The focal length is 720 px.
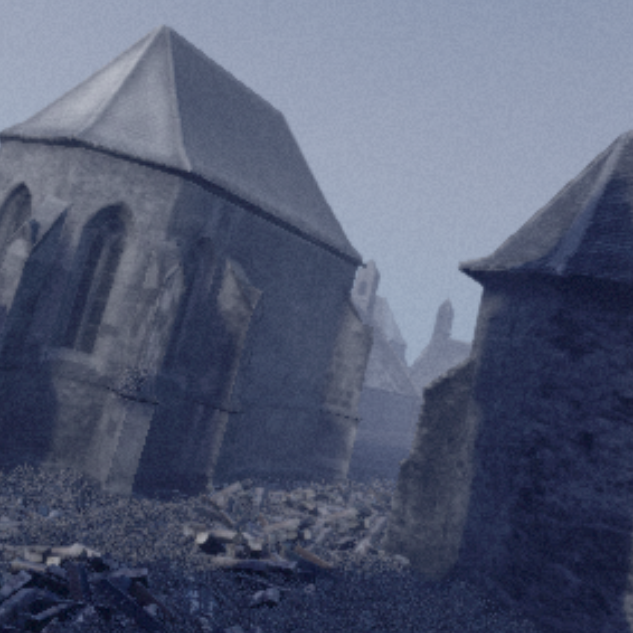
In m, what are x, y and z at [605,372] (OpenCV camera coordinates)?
(5.79, 0.98, 15.12)

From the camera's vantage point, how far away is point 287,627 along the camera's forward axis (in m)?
11.7

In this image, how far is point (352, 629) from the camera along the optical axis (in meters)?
12.7

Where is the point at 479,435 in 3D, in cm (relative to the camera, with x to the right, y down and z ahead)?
(375, 256, 1763)

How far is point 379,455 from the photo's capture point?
3984 centimetres

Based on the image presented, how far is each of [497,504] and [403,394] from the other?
41.3m

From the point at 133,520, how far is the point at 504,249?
10770 millimetres

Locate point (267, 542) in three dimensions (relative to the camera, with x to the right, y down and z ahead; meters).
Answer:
(-1.00, 4.21, 15.06)

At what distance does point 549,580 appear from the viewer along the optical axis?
49.8 feet

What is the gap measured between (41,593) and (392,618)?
5.99m

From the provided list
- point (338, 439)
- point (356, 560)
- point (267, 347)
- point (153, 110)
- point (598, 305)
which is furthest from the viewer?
point (338, 439)

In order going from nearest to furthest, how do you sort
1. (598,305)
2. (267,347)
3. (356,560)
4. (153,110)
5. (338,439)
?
(598,305) → (356,560) → (153,110) → (267,347) → (338,439)

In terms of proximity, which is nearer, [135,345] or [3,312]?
[3,312]

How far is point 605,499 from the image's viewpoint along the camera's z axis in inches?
585

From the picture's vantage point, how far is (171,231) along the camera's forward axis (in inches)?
691

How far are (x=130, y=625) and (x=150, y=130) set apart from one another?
453 inches

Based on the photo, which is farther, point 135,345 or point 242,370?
point 242,370

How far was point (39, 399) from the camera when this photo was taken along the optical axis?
1657cm

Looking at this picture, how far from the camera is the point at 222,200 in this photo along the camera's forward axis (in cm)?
1892

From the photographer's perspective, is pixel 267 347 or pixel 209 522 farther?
pixel 267 347

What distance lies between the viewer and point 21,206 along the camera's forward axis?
1768 centimetres

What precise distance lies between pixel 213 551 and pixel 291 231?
10.4 meters

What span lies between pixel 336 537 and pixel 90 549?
7262 mm
